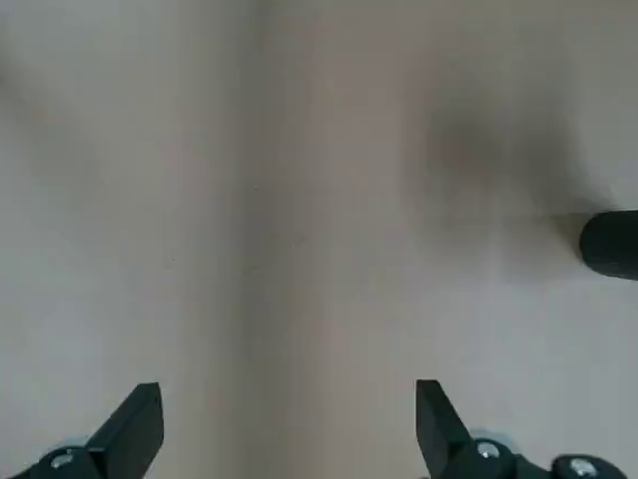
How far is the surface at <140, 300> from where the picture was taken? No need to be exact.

64 centimeters

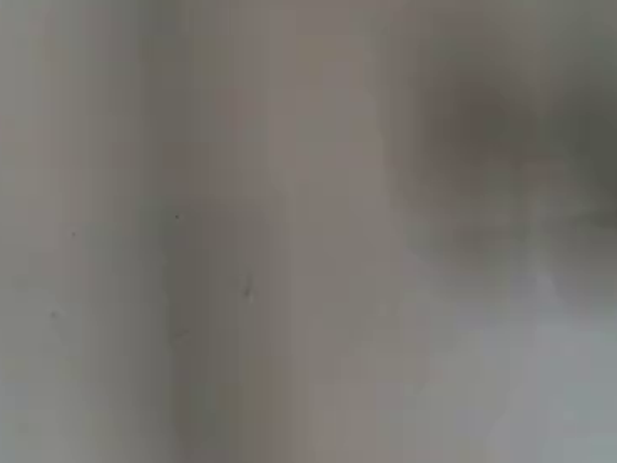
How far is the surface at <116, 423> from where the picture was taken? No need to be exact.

62 centimeters

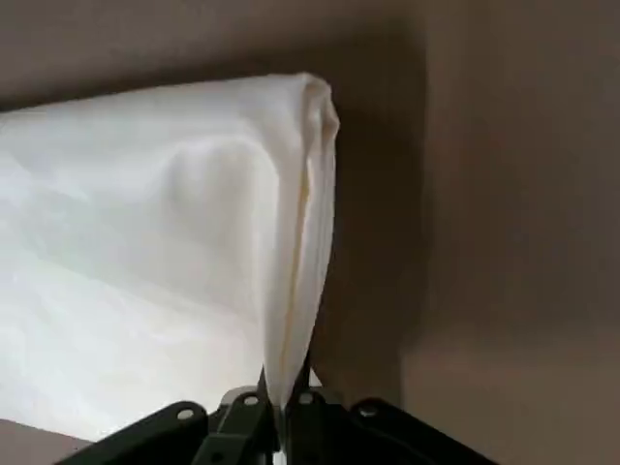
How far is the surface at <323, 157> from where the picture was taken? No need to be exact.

11 centimeters

